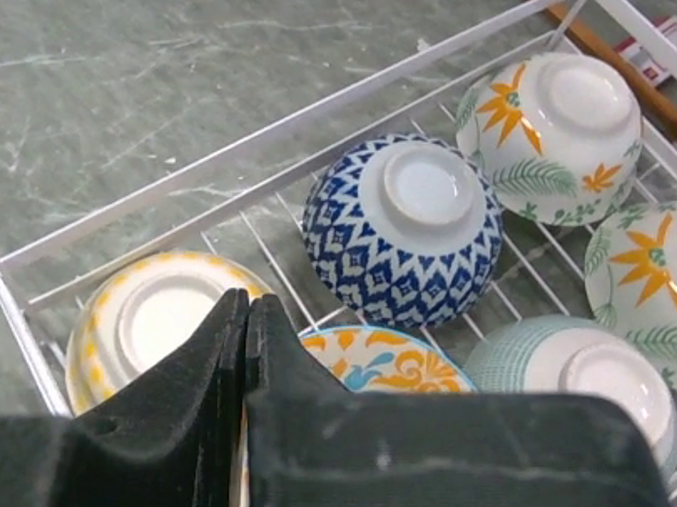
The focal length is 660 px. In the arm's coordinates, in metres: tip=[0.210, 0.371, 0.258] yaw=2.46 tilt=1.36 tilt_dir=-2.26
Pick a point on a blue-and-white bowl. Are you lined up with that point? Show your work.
Blue-and-white bowl: pixel (403, 215)
Where the gripper would land if lowered straight down: (241, 460)
Offset right in the image: about 0.076 m
Offset up in the image: about 0.104 m
Image right, in the arm's axes = (cos(yaw), sin(yaw)) = (cos(2.46), sin(2.46)) = (-0.777, 0.630)
Image up, in the arm's axes = (-sin(yaw), cos(yaw)) = (-0.630, -0.777)
Move = offset right * image right + offset up * image up = 0.076 * (-0.777, 0.630) + 0.104 * (-0.630, -0.777) = (-0.125, -0.033) m
Target = tip + move = (0.210, 0.371) + (-0.125, -0.033) = (0.085, 0.338) m
Length of the move = sqrt((-0.125)^2 + (-0.033)^2) = 0.129 m
Lined up (within 0.02 m)? 0.129 >= 0.02, so no
